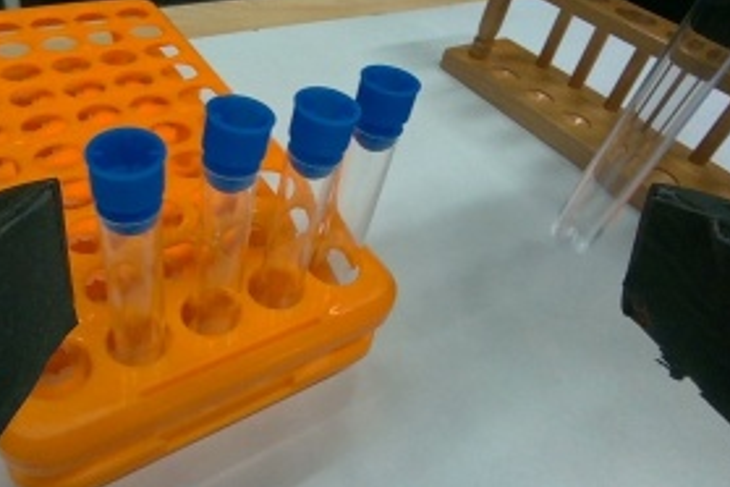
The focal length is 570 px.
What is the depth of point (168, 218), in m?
0.202
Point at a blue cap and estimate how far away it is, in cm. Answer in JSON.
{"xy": [242, 119], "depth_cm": 13.2}
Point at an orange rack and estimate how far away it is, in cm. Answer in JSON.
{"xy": [40, 74], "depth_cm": 25.7}
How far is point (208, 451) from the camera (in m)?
0.186
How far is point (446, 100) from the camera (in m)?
0.383
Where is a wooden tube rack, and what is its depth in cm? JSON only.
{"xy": [545, 95], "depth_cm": 37.8}
